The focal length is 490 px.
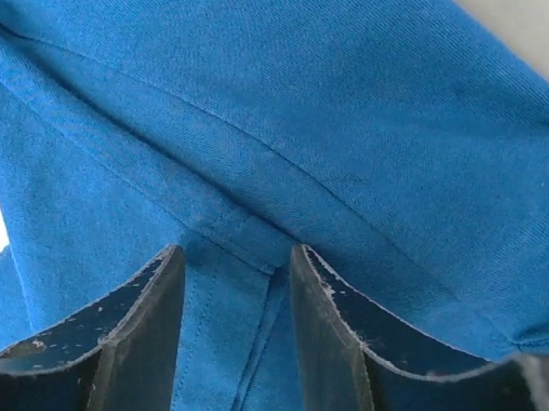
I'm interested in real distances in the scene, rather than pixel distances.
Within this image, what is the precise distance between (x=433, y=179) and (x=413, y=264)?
25 millimetres

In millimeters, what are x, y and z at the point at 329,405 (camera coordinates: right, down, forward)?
(9, 35, 87)

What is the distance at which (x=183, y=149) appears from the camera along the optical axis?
0.148 metres

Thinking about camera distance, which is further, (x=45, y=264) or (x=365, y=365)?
(x=45, y=264)

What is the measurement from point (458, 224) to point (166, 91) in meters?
0.092

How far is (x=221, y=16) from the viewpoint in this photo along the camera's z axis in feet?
0.456

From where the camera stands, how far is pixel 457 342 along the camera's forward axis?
0.151 metres

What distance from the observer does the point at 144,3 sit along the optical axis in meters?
0.141

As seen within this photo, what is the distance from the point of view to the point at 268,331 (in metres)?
0.157

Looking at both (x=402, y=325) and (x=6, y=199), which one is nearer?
(x=402, y=325)

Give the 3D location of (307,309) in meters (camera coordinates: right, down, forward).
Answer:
(0.007, 0.024, 0.114)

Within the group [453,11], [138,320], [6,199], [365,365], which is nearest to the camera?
[365,365]

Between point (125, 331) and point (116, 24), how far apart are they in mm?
100

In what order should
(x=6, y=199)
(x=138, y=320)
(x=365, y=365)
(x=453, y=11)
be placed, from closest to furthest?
(x=365, y=365), (x=138, y=320), (x=453, y=11), (x=6, y=199)

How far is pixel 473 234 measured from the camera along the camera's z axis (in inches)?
5.46

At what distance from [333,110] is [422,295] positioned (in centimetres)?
6.0

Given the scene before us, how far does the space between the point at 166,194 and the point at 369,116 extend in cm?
6.5

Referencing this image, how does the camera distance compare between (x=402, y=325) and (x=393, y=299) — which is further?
(x=393, y=299)

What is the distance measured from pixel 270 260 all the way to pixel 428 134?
0.059 metres

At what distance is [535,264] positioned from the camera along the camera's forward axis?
0.451 ft

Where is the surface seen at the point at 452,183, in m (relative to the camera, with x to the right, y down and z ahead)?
(0.049, -0.006, 0.139)

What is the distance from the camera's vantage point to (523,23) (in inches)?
5.58

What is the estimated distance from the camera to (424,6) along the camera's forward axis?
132mm
